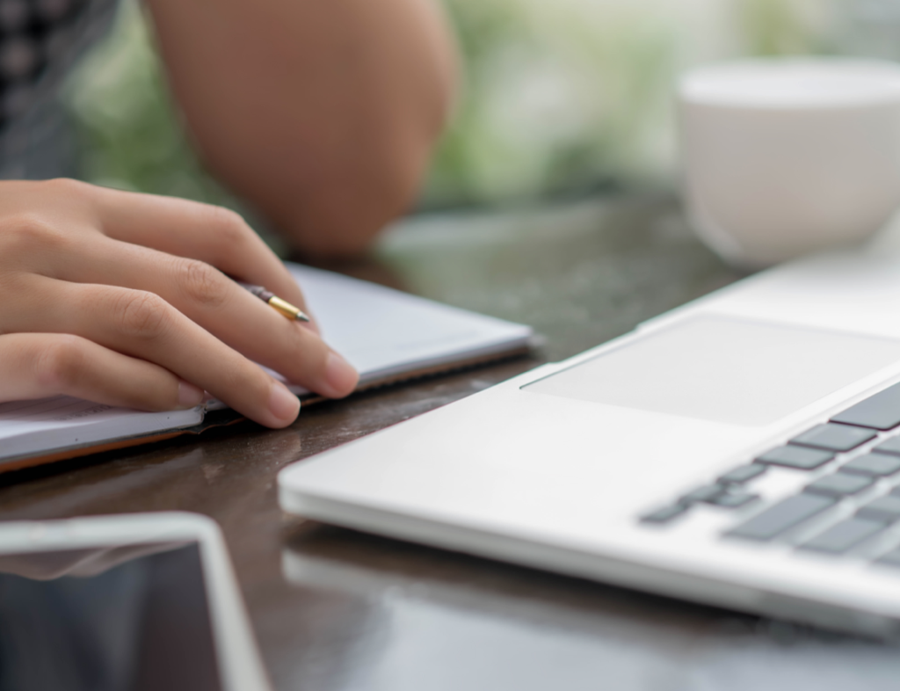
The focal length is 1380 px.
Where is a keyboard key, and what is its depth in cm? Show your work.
Position in the image: (782, 516)
Edges: (727, 534), (831, 498)
Apparent size = sqrt((831 - 727)^2 + (534 - 498)^2) = 110 px
Real size ≈ 2.7 cm
Distance from the camera = focal length * real size / apparent size = 1380 * 2.7 / 110 = 33.9 cm
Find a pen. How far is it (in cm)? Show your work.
Position in the image: (275, 302)
Edges: (237, 280), (308, 320)
Apparent size = sqrt((308 - 237)^2 + (320 - 280)^2) = 81 px
Real size ≈ 2.8 cm
Distance from the camera = focal length * real size / apparent size = 1380 * 2.8 / 81 = 47.7 cm
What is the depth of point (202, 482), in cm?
41.9
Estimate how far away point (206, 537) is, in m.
0.35
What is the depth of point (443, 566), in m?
0.36
